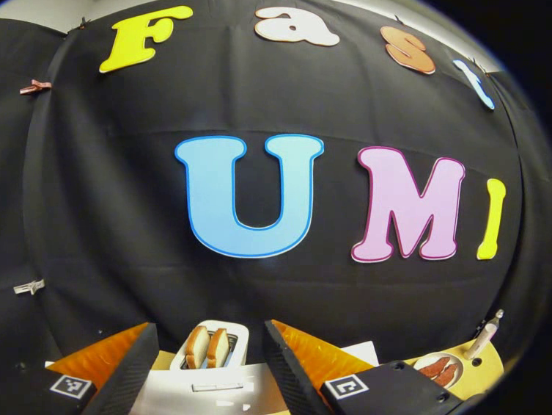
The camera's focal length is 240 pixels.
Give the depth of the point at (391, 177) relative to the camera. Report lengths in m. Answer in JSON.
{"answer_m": 0.487}
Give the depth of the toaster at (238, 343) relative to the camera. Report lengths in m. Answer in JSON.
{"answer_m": 0.404}
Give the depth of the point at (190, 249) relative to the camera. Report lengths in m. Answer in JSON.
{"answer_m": 0.473}
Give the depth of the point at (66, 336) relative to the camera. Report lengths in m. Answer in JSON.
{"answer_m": 0.409}
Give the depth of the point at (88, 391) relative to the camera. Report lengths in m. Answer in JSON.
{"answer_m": 0.037}
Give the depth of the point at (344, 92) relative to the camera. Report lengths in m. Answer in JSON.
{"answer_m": 0.471}
